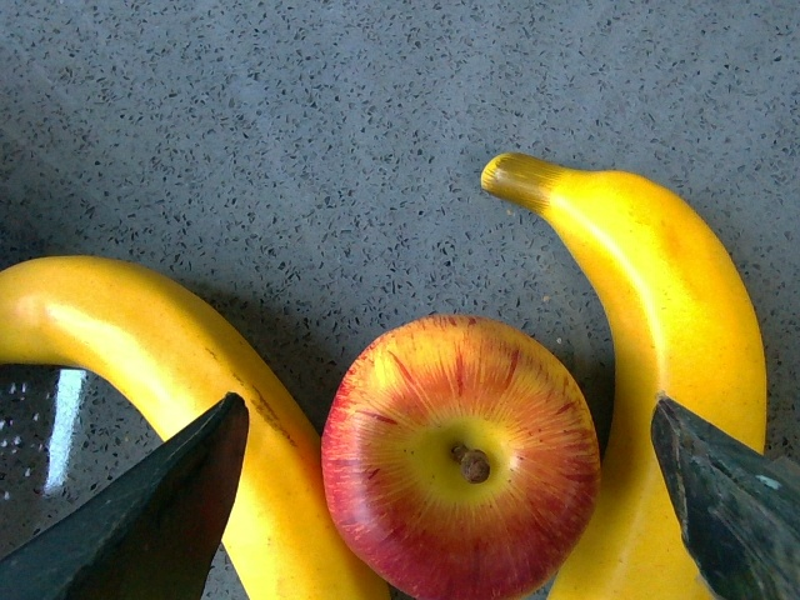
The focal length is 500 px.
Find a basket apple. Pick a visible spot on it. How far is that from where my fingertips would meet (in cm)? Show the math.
Where the fingertips would meet: at (442, 411), depth ≈ 10.2 cm
Basket apple: at (463, 453), depth ≈ 12.0 cm
Ahead = object depth - fingertip depth = 12.0 - 10.2 = 1.8 cm
Right of the fingertips ≈ 0.6 cm
Down from the fingertips ≈ 1.4 cm
Straight-line distance = √(ahead² + right² + down²) = √(1.8² + 0.6² + 1.4²) = 2.4 cm
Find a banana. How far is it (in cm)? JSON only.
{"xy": [663, 275], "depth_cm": 15.4}
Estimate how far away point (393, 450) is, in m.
0.11
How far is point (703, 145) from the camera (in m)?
0.20
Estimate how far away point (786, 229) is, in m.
0.19
